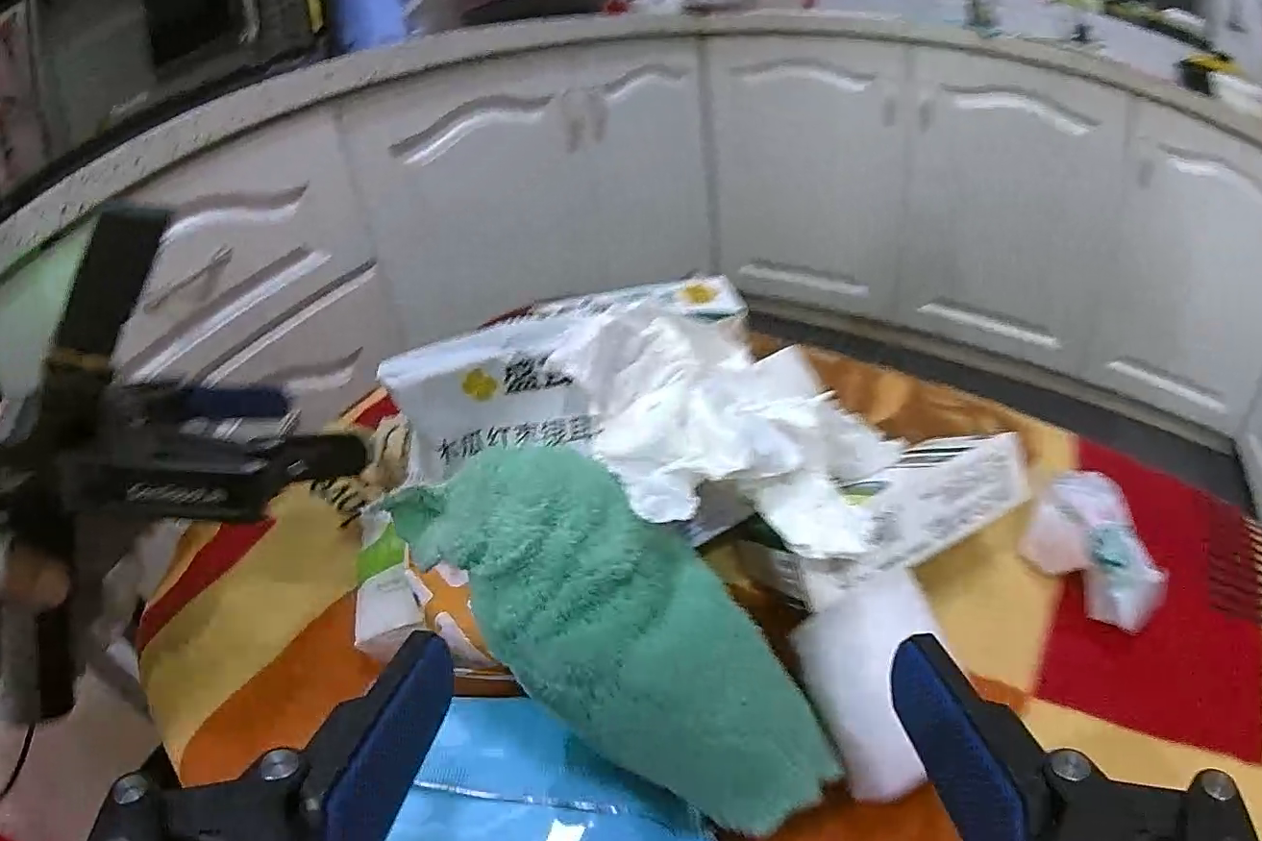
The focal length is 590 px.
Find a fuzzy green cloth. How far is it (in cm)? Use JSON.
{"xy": [605, 615], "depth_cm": 12.7}
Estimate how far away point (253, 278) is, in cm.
49.0
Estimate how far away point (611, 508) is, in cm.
13.7
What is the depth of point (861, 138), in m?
1.02
